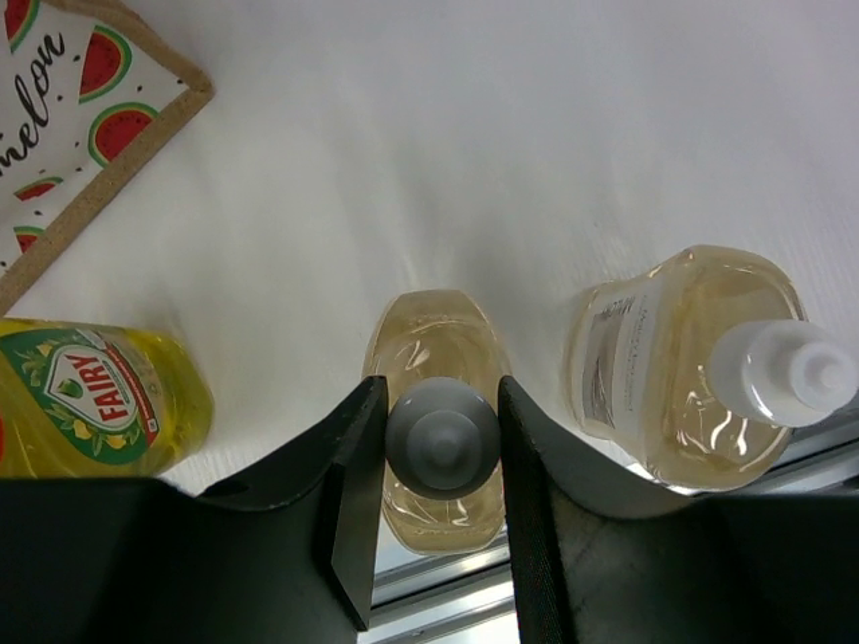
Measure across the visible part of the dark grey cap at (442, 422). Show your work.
Physical span ≈ 2.9 cm
Edges: (442, 377), (442, 499)
Apparent span = 499 - 377 = 122 px
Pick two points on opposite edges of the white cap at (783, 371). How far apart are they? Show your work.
Physical span ≈ 2.8 cm
Edges: (783, 321), (783, 424)
Apparent span = 424 - 321 = 103 px
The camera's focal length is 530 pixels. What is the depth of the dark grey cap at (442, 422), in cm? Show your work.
Distance = focal length × physical span / apparent span = 530 × 2.9 / 122 = 12.6 cm
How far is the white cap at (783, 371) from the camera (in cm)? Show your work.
Distance = focal length × physical span / apparent span = 530 × 2.8 / 103 = 14.4 cm
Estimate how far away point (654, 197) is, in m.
0.323
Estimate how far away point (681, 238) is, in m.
0.322
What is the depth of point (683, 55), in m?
0.326
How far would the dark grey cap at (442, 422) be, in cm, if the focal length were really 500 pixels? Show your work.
Distance = focal length × physical span / apparent span = 500 × 2.9 / 122 = 11.9 cm
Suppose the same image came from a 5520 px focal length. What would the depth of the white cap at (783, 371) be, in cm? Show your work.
Distance = focal length × physical span / apparent span = 5520 × 2.8 / 103 = 150.1 cm
